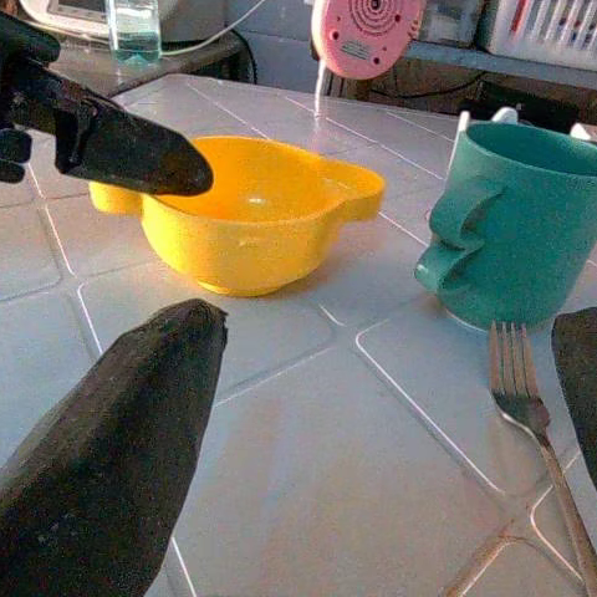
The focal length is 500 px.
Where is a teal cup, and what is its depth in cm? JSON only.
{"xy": [520, 212], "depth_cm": 21.7}
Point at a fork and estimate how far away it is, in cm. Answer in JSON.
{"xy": [513, 372], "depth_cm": 23.3}
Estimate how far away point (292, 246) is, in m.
0.227
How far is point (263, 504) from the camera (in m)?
0.165
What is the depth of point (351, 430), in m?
0.197
